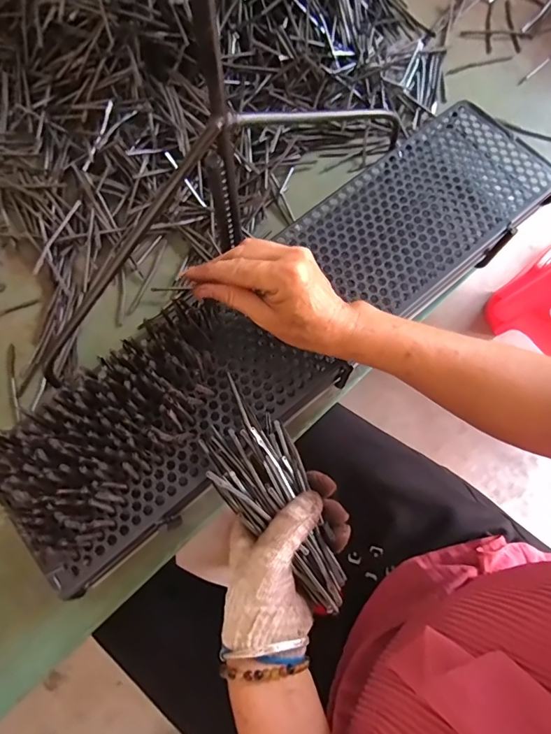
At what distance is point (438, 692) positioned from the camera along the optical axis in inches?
9.66

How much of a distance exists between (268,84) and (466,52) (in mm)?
283

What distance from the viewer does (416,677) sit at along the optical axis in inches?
10.47

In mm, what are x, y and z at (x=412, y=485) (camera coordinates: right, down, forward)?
(146, 126, 460)

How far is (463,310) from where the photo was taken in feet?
3.902

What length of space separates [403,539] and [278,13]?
2.093ft

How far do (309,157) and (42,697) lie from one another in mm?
1134

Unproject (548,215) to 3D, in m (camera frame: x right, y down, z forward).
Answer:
(0.801, -0.444, 1.275)

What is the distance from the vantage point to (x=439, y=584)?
1.283ft

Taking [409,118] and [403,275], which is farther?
[409,118]

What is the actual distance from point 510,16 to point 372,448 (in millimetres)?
653

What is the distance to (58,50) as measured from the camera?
536mm

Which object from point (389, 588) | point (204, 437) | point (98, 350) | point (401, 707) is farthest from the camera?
point (98, 350)

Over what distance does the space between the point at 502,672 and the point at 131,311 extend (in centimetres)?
44.5

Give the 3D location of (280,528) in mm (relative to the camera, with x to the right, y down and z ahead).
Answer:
(3, 116, 311)

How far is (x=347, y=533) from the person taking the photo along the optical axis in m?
0.333

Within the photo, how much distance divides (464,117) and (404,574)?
0.483 metres

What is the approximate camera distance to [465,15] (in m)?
0.624

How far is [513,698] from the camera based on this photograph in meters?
0.221

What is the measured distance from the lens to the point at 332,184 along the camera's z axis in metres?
0.537

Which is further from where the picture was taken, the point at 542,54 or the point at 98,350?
the point at 542,54

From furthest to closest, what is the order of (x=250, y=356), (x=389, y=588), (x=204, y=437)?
1. (x=250, y=356)
2. (x=389, y=588)
3. (x=204, y=437)

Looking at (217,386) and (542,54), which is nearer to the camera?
(217,386)
